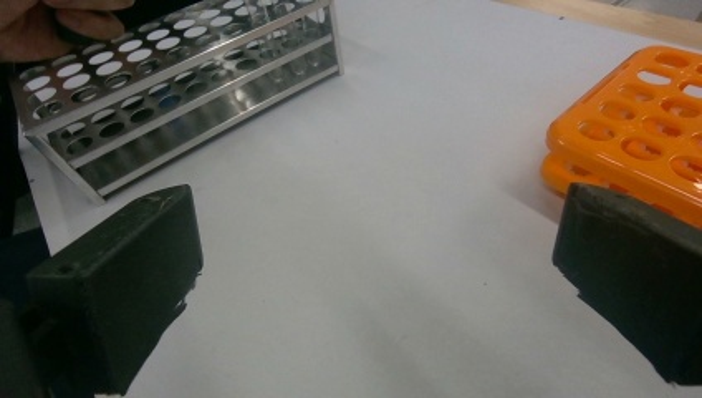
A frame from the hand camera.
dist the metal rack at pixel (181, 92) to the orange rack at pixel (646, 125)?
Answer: Best guess: 12.3 inches.
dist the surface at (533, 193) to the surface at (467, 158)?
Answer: Best guess: 2.0 inches.
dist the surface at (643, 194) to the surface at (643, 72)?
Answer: Best guess: 4.2 inches.
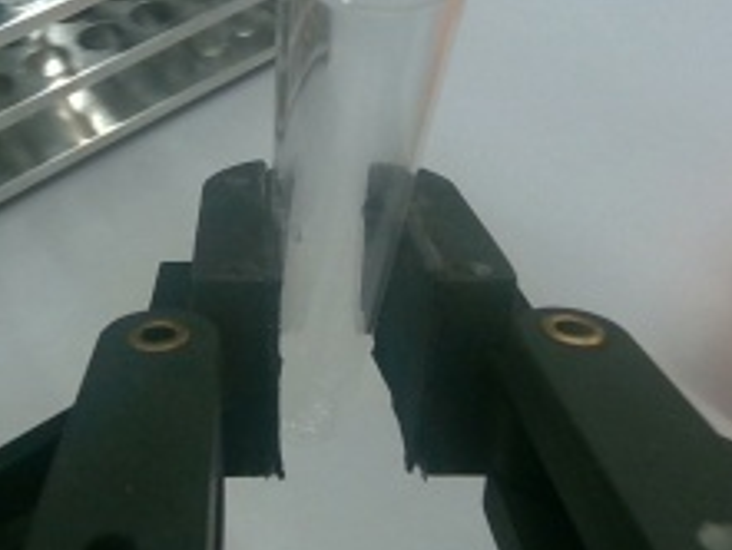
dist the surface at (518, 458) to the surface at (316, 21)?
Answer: Best guess: 1.9 inches.
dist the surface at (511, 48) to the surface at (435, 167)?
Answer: Best guess: 3.4 inches.
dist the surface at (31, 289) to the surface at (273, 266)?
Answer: Best guess: 7.5 inches.
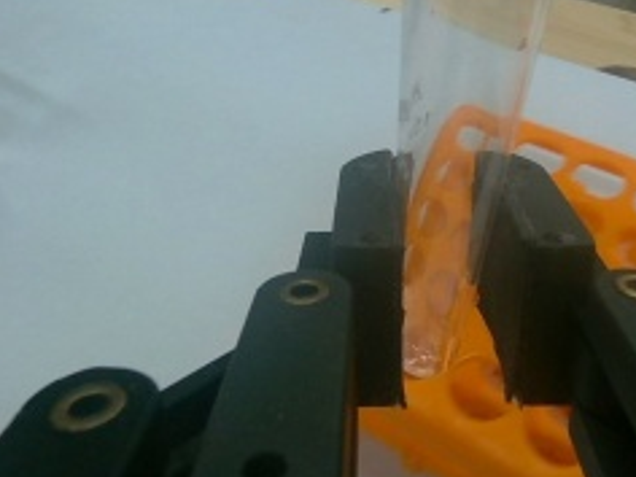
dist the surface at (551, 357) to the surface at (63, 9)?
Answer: Best guess: 16.5 inches.
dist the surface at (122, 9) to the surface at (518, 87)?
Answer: Best guess: 15.2 inches.
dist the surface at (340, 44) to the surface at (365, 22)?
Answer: Best guess: 1.0 inches.
